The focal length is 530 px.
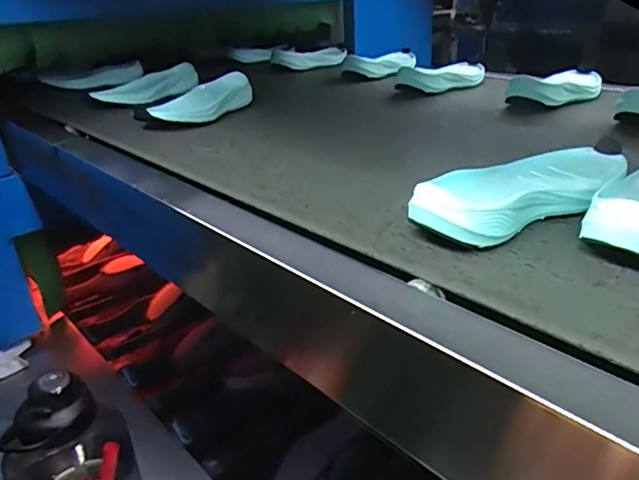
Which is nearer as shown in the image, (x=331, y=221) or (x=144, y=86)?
(x=331, y=221)

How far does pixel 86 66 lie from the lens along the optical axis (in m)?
1.060

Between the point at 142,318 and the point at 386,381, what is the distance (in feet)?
2.375

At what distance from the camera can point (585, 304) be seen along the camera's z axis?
322 mm

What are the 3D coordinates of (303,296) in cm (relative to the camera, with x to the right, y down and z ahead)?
(-2.1, 7.5, 71.2)

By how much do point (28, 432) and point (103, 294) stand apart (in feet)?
2.643

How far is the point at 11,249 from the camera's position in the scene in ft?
3.451

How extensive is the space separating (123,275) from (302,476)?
2.564 feet

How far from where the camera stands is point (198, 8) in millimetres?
1211

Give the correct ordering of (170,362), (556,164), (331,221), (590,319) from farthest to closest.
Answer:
(170,362), (556,164), (331,221), (590,319)

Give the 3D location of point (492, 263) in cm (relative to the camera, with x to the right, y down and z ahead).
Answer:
(12.3, 1.7, 37.3)

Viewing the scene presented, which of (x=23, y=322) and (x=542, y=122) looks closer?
(x=542, y=122)

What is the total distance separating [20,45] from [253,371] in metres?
0.619

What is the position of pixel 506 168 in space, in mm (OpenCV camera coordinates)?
(175, -67, 491)

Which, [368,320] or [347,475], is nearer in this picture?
[368,320]

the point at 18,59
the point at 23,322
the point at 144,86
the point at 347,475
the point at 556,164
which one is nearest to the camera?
the point at 556,164

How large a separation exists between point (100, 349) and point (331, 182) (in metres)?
0.867

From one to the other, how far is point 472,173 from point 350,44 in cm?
97.1

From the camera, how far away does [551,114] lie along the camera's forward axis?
29.95 inches

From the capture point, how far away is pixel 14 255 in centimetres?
107.5

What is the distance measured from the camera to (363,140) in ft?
2.279

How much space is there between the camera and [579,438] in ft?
1.502

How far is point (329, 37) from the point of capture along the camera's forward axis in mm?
1346
